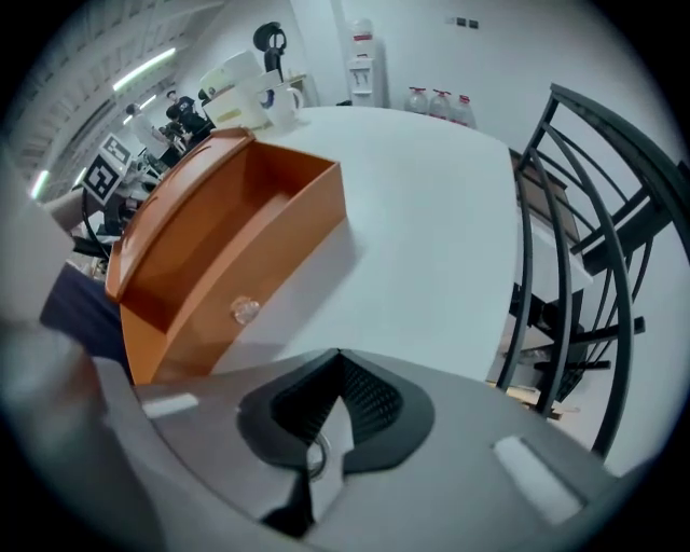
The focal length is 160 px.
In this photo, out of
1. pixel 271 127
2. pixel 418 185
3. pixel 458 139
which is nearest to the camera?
pixel 418 185

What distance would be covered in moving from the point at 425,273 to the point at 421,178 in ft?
0.39

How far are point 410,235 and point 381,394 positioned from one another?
0.404ft

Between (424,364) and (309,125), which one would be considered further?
(309,125)

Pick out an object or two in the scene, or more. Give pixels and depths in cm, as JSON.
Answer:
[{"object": "tray", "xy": [233, 233], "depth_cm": 16.4}]

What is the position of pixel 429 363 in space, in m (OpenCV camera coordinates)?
(0.061, 0.066, 0.098)

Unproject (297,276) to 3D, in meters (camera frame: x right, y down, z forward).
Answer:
(-0.040, 0.005, 0.138)

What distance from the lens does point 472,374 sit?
0.09 m

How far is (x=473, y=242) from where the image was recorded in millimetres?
125

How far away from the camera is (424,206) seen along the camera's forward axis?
14.8 centimetres

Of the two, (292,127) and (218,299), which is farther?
(292,127)

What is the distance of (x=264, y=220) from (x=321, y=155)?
0.440ft

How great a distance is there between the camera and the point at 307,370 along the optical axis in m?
0.08

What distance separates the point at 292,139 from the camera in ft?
0.83

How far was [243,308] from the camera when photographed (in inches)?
4.41

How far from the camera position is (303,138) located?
246 mm

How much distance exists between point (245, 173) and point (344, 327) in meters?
0.21

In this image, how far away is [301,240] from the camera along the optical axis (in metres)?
0.13
